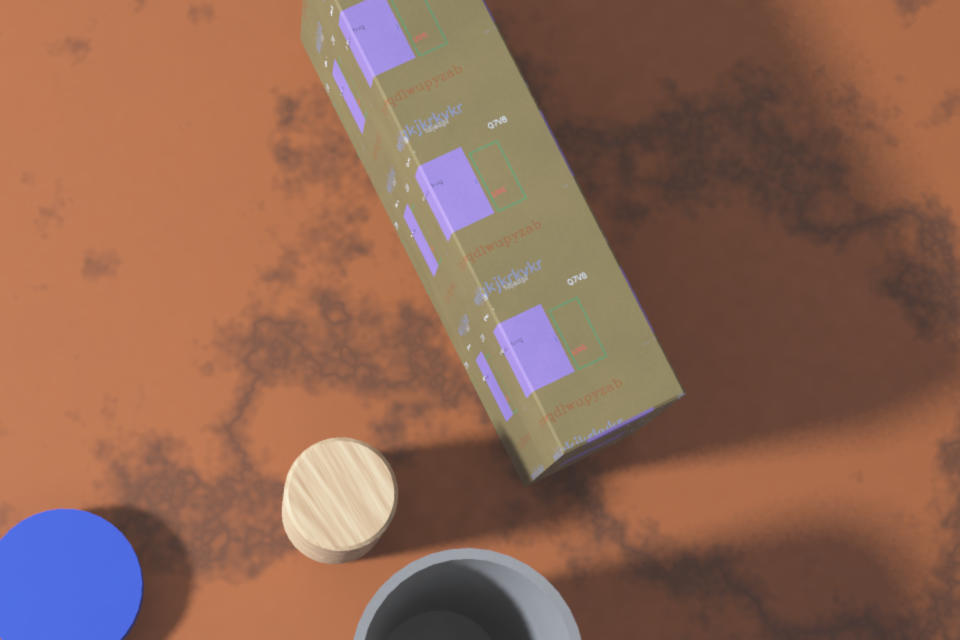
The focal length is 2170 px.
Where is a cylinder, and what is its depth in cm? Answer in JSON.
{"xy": [338, 500], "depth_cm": 65.3}
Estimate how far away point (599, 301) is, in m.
0.637
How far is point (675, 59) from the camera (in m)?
0.751
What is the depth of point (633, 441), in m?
0.726
